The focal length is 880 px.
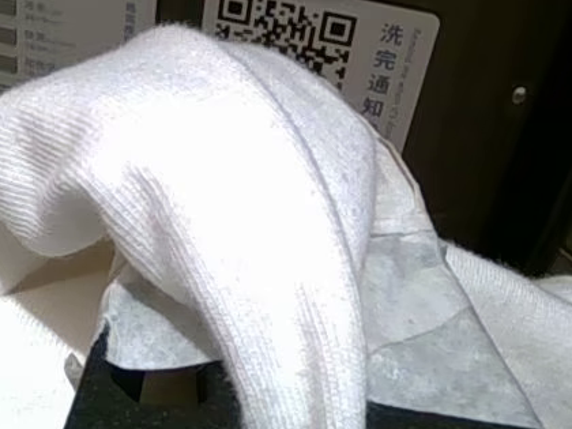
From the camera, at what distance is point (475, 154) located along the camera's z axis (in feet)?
1.39

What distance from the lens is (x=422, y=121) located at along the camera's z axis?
1.327 feet

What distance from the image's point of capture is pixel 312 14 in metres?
0.38

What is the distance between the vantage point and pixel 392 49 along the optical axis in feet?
1.25

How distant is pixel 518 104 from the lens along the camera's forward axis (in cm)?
41.6

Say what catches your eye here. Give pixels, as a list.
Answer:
- white garment (158,215)

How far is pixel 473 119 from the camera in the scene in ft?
1.33

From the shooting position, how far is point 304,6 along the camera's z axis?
1.221 feet

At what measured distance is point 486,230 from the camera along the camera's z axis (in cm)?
47.5

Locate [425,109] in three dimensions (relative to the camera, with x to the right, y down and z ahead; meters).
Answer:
(0.061, -0.047, 0.400)
